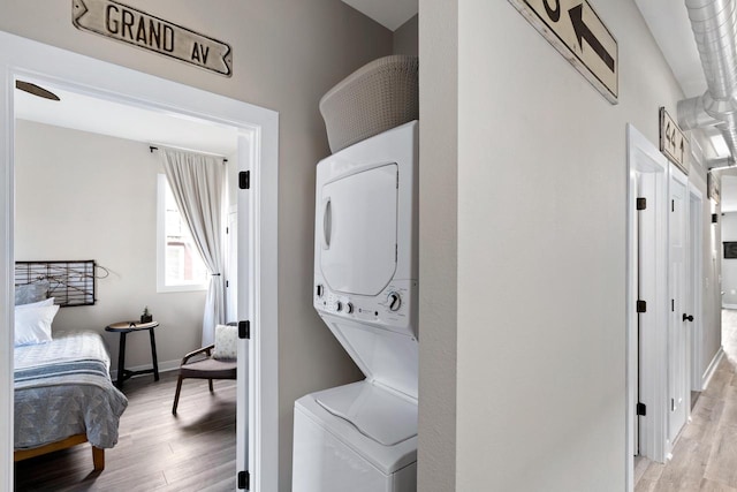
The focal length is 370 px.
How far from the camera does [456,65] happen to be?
80cm

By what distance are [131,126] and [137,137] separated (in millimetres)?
409

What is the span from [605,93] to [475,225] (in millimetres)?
1159

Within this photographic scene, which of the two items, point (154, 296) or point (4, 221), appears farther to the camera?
point (154, 296)

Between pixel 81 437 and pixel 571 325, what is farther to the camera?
pixel 81 437

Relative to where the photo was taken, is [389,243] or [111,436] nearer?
[389,243]

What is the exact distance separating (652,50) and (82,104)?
14.2 feet

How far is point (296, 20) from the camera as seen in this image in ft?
5.87

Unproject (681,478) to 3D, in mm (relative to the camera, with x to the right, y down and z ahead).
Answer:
(1922, 1430, 2283)

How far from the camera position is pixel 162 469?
2.39 m

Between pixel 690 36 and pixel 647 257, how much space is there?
4.49 ft

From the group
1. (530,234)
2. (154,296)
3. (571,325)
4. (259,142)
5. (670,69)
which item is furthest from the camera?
(154,296)

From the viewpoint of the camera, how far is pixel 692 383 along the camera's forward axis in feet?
12.4

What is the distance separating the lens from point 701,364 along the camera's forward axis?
3.80 metres

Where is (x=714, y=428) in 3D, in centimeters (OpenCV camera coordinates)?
(278, 146, 298)

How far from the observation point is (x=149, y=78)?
133cm

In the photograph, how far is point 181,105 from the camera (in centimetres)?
141

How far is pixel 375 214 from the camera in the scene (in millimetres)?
1200

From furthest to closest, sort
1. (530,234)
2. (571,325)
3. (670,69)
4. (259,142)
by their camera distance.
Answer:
1. (670,69)
2. (259,142)
3. (571,325)
4. (530,234)

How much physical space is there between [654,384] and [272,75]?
2.96m

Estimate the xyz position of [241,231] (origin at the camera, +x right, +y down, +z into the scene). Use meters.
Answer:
(-0.61, -0.07, 1.78)

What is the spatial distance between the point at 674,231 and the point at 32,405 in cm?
435

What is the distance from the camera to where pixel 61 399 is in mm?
2291
